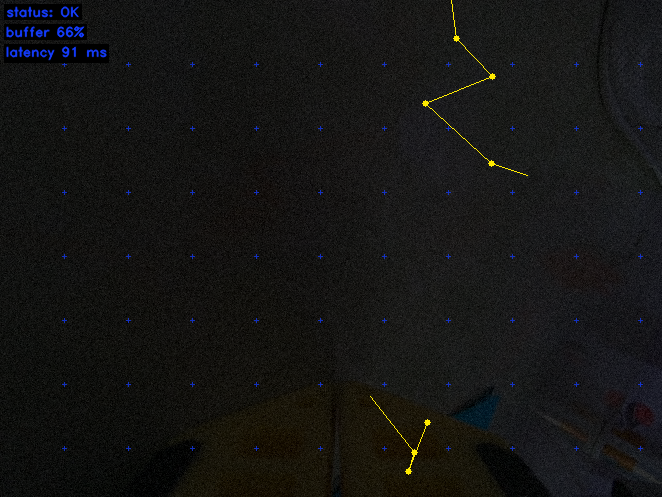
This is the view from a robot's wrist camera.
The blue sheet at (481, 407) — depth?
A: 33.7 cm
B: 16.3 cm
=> B
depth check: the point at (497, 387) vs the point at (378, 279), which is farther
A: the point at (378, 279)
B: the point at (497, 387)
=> B
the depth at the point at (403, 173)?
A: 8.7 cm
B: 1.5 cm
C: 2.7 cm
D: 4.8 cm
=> A
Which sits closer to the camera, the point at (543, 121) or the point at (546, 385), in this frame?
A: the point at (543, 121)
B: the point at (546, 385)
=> A
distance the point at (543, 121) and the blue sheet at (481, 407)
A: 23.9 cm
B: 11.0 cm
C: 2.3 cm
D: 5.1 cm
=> B
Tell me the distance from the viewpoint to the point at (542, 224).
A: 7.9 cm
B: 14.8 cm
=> B
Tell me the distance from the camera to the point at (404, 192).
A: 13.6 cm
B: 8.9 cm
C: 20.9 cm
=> B
